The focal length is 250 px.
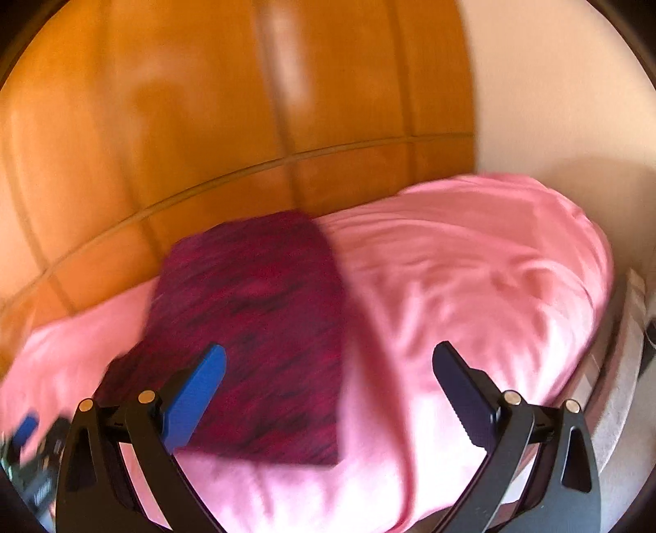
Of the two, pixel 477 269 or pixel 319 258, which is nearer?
pixel 319 258

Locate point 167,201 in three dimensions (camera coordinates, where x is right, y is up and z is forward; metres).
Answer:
(-0.355, 0.165, 0.471)

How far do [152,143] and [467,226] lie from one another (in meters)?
0.667

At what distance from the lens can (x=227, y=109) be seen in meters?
0.429

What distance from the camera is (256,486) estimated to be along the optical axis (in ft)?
0.478

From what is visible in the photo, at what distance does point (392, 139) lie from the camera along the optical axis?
2.076ft

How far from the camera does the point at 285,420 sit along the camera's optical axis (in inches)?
5.13

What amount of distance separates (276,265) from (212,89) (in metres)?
0.465

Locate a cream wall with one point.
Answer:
[566, 90]

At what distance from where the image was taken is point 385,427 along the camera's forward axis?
0.179 meters

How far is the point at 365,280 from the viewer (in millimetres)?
360

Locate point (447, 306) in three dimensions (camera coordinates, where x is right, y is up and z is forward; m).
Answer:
(0.151, -0.039, 0.283)

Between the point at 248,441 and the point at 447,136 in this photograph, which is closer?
the point at 248,441

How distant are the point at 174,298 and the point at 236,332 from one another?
0.239 ft

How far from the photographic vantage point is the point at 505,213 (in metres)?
0.427

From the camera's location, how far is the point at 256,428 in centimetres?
12.5

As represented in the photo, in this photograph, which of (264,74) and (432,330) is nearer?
(432,330)

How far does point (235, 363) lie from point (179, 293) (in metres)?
0.088
